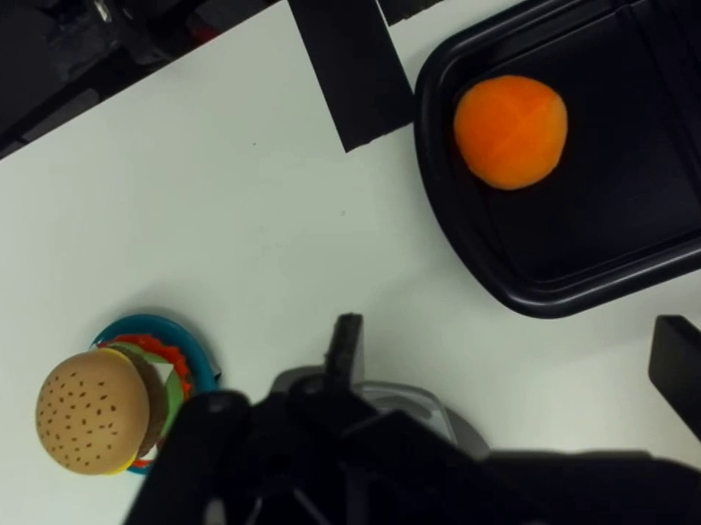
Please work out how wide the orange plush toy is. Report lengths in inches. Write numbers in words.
Two inches
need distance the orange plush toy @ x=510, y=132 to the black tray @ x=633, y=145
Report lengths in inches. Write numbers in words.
Three inches
